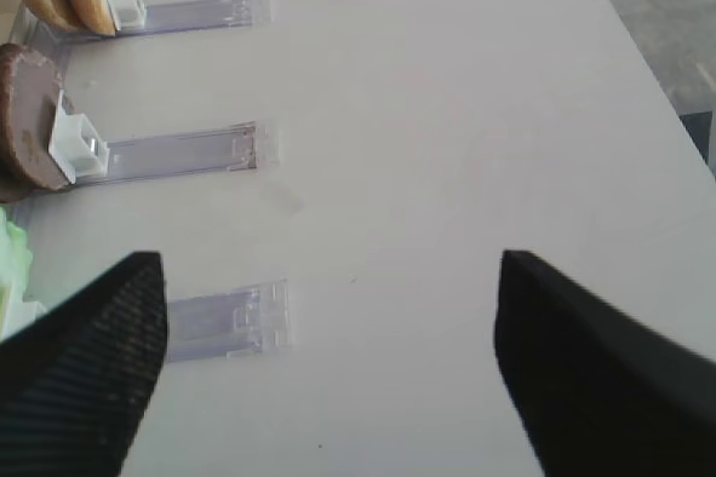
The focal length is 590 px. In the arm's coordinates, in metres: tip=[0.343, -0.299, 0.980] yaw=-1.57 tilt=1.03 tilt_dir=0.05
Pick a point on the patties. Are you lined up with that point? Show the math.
Patties: pixel (1, 127)
Spot straight below the gripper: (359, 474)
Gap right in the picture ~ -0.185 m
Gap up in the picture ~ 0.155 m
Picture right, in the arm's axes = (cos(yaw), sin(yaw)) = (cos(-1.57), sin(-1.57)) = (0.001, -1.000)
Picture up, in the arm's axes = (-sin(yaw), cos(yaw)) = (1.000, 0.001)
Move = gap right * picture right + gap up * picture up = -0.185 * (0.001, -1.000) + 0.155 * (1.000, 0.001) = (0.155, 0.185) m
Target = tip + move = (0.343, -0.299) + (0.155, 0.185) = (0.498, -0.114) m
Distance to move = sqrt(0.155**2 + 0.185**2) = 0.241 m
Lined up (within 0.02 m)? 0.241 >= 0.02, so no
